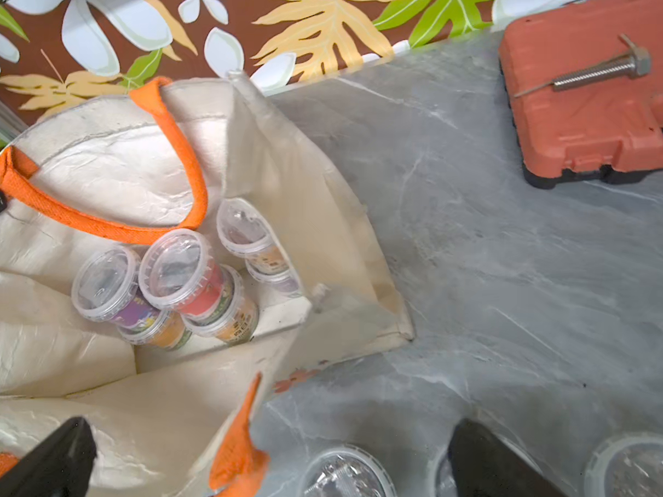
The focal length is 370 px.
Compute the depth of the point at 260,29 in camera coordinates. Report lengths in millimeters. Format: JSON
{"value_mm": 531}
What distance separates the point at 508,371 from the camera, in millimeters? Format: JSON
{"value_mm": 337}
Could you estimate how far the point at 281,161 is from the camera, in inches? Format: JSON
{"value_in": 9.3}
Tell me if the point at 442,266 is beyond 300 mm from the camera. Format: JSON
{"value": true}
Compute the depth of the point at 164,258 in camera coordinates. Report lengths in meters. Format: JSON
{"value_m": 0.314}
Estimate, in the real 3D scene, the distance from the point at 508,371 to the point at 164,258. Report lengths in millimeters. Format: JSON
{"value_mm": 305}
